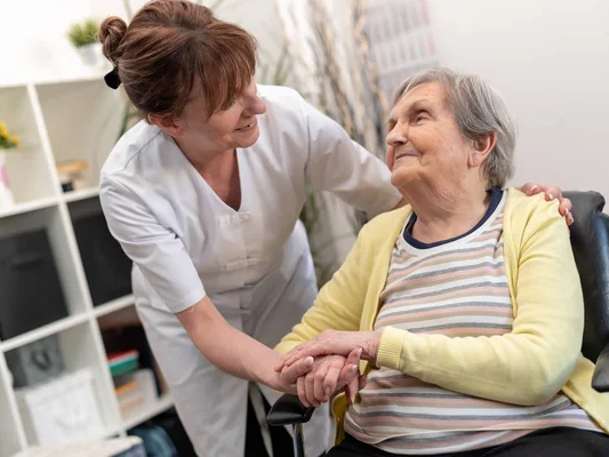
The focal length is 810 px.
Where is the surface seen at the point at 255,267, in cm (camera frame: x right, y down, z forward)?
(-13, 10, 211)

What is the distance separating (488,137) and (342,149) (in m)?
0.43

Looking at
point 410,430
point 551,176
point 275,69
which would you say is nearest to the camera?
point 410,430

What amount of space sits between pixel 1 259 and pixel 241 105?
1.39 metres

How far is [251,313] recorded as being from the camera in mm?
2253

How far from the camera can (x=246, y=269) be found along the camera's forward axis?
2091mm

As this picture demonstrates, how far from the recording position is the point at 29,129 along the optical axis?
9.60 feet

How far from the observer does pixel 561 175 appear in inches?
108

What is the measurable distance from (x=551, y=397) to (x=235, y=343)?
2.30 feet

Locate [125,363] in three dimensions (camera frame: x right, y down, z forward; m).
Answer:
(-0.70, 0.53, 3.17)

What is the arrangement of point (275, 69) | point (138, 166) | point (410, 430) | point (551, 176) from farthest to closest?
point (275, 69)
point (551, 176)
point (138, 166)
point (410, 430)

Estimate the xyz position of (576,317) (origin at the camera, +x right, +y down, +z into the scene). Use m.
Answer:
(0.50, 0.16, 1.50)

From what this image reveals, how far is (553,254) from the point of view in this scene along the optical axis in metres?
1.53

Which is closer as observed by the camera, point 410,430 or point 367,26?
point 410,430

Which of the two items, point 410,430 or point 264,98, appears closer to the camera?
point 410,430

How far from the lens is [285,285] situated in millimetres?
2289

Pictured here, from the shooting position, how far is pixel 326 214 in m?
3.36

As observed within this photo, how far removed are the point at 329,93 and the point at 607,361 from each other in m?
2.00

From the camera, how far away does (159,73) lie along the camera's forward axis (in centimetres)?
166

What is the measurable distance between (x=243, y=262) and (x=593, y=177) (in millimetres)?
1274

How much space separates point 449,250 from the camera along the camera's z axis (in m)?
1.65

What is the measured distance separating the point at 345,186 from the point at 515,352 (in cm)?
75

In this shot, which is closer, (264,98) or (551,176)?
(264,98)
